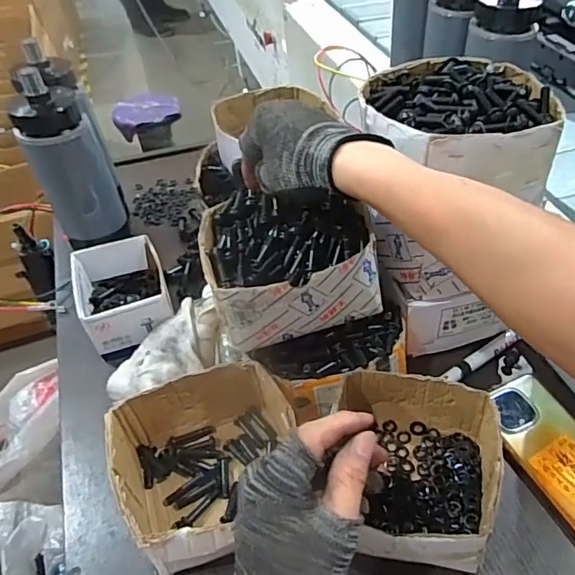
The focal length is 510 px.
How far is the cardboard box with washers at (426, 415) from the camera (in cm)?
43.1
